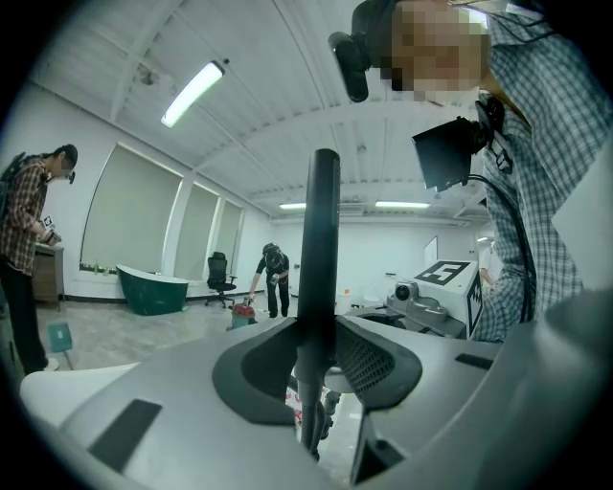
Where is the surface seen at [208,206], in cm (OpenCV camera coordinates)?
(-261.1, -95.6, 320.2)

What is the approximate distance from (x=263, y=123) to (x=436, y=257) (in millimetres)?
3643

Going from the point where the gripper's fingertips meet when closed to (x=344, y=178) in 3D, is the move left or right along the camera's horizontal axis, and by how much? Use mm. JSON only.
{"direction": "right", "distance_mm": 765}

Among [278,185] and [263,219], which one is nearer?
[278,185]

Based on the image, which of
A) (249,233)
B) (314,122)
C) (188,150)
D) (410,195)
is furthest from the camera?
(249,233)

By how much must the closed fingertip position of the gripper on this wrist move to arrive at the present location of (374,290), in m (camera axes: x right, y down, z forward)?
(1.909, 1.368, 3.931)

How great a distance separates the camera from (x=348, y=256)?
175.75 inches

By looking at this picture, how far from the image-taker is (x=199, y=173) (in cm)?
283.5

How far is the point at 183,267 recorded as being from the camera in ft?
8.768

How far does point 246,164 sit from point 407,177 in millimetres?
3481

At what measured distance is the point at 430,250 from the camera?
2.477 metres

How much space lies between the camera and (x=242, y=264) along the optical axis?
428.9 centimetres

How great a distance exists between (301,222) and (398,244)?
10.636 ft

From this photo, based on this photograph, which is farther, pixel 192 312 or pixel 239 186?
pixel 239 186

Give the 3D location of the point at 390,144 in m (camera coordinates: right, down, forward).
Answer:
(1.292, -1.612, 1.892)

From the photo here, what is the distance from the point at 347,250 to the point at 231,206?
148.91 inches

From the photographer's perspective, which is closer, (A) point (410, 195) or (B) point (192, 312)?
(B) point (192, 312)

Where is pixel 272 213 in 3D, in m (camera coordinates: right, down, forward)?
(-1.418, -1.113, 5.275)

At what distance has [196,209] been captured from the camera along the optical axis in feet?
9.579

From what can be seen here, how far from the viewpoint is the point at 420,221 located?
360.1 cm

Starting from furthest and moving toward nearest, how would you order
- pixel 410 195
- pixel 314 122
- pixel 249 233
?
pixel 249 233 > pixel 410 195 > pixel 314 122

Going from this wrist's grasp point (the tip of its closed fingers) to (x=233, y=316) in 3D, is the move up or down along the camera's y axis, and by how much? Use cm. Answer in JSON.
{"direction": "down", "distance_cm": 105.1}

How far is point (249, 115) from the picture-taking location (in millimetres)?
1628

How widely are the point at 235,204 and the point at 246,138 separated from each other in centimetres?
237.4

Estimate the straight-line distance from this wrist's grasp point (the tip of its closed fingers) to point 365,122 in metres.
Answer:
2.448

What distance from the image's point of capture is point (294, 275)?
16.186ft

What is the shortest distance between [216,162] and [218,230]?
5.773ft
